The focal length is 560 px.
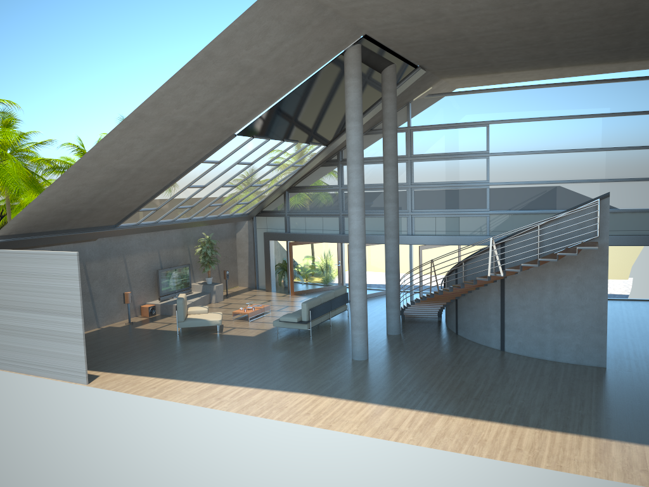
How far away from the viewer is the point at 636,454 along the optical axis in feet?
26.2

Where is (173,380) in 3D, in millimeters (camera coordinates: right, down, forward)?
(-3150, 2859, 11712)

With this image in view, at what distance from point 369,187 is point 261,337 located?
669cm

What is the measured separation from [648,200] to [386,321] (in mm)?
8368

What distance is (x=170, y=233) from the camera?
1926 centimetres

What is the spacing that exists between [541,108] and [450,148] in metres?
2.83

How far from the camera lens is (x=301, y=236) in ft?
66.6

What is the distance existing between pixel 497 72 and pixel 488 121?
142 cm

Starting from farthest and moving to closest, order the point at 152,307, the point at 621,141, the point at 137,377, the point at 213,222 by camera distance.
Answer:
1. the point at 213,222
2. the point at 152,307
3. the point at 621,141
4. the point at 137,377

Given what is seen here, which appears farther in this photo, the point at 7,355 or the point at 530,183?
the point at 530,183

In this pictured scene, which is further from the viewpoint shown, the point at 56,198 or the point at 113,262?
the point at 113,262

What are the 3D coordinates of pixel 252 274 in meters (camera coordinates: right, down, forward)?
(-2.87, 1.25, 22.39)

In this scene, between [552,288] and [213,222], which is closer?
[552,288]

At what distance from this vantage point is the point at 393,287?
14.6 meters

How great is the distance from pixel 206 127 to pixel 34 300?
5.24m

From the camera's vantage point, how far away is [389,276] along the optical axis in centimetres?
1464

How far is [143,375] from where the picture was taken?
39.8 feet

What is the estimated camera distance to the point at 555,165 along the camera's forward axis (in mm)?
16612

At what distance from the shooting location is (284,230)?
21128 millimetres

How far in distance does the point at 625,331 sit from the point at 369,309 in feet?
23.5

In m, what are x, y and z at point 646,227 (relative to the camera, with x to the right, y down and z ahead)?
(9.24, -0.45, 16.11)

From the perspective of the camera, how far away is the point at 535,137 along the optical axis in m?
16.7

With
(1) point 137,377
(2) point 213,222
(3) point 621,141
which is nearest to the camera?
(1) point 137,377
